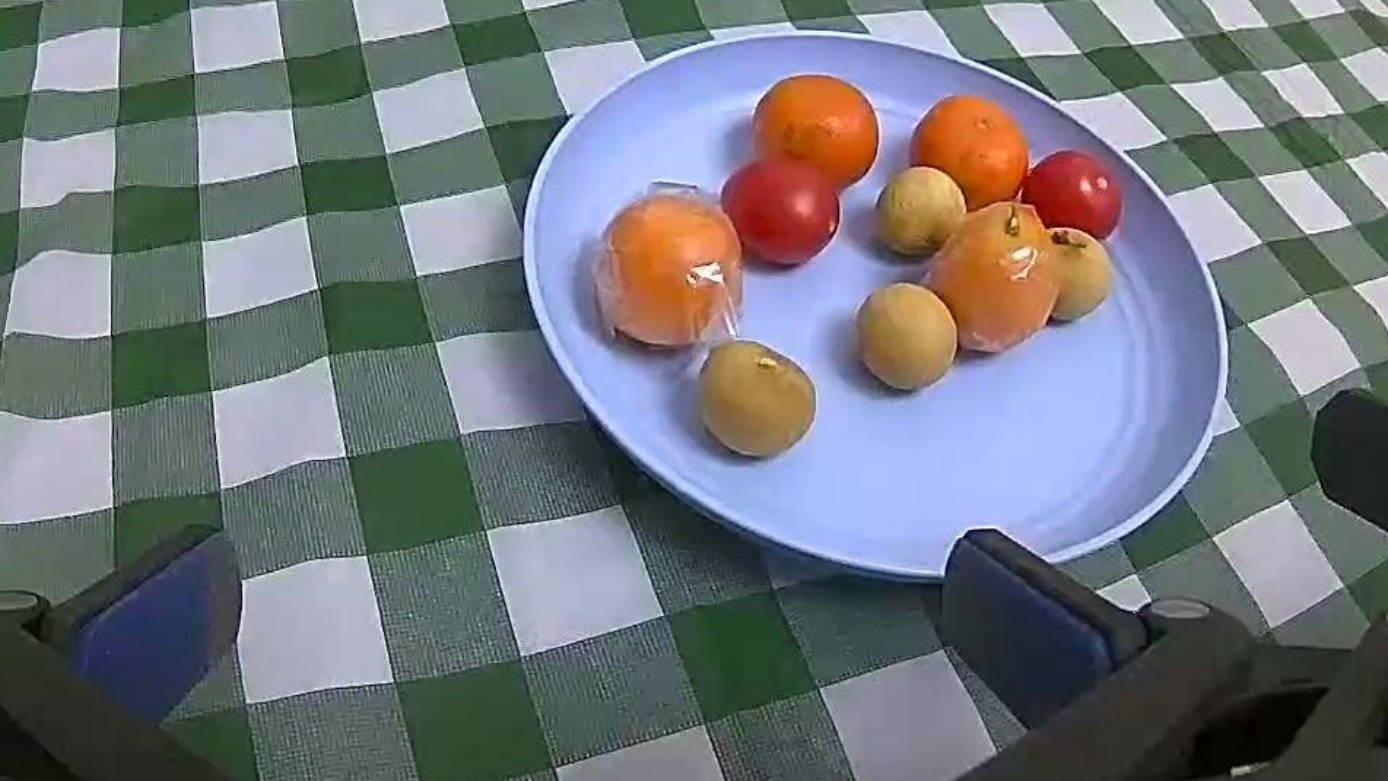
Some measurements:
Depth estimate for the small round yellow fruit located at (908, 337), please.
The depth is 10.5in.
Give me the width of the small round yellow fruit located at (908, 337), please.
The small round yellow fruit located at (908, 337): about 1.0in.
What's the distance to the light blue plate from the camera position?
Somewhere near 10.7in.
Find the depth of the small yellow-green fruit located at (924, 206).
Around 11.8in.
